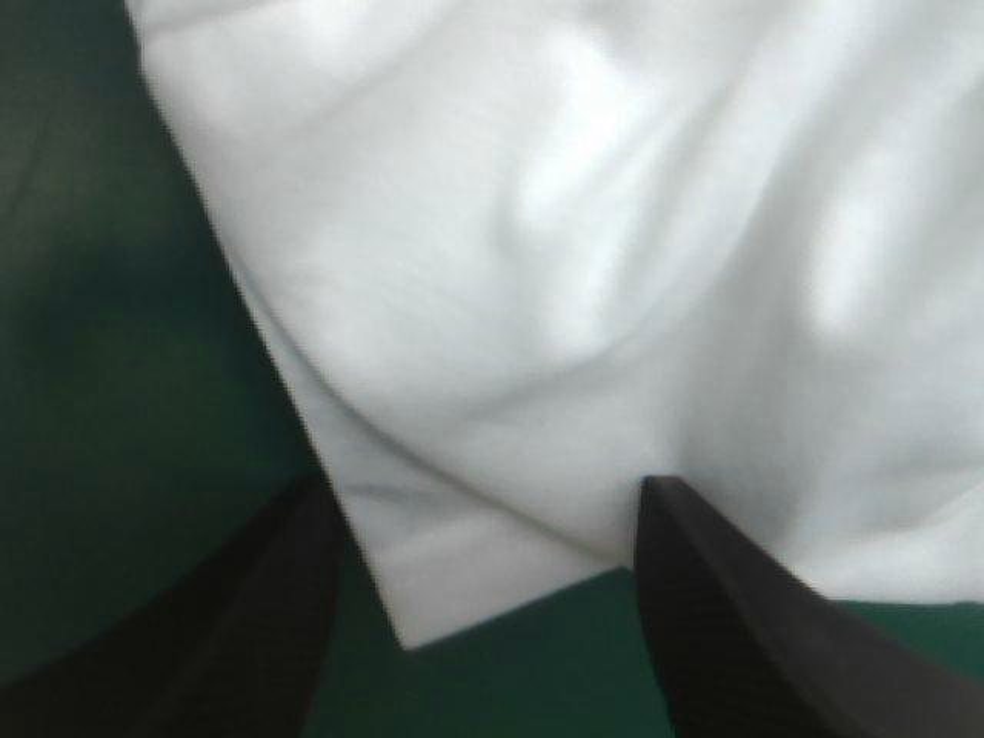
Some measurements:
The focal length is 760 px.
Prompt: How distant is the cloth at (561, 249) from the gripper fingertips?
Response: My estimate: 47 millimeters.

